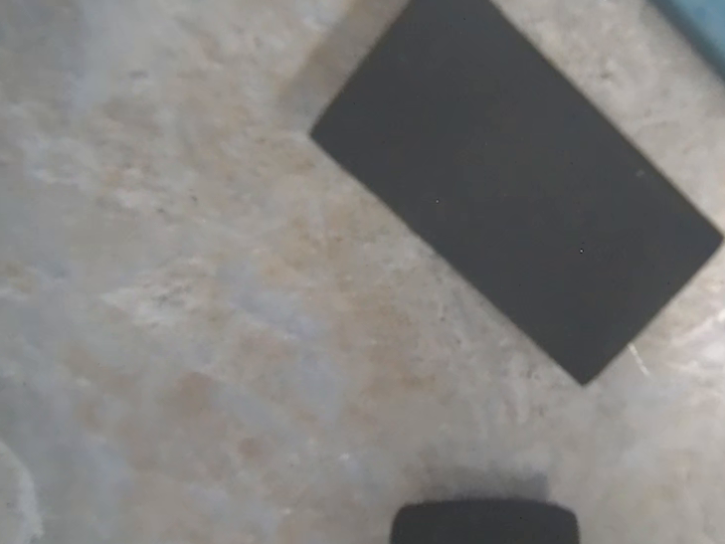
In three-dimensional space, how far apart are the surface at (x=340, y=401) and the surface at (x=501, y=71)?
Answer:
0.050 metres
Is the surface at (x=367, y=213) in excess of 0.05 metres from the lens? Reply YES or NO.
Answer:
YES
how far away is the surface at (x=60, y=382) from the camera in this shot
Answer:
0.106 metres
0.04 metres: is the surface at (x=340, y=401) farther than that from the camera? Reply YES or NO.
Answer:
YES
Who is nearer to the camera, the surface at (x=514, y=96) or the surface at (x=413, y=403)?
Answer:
the surface at (x=514, y=96)
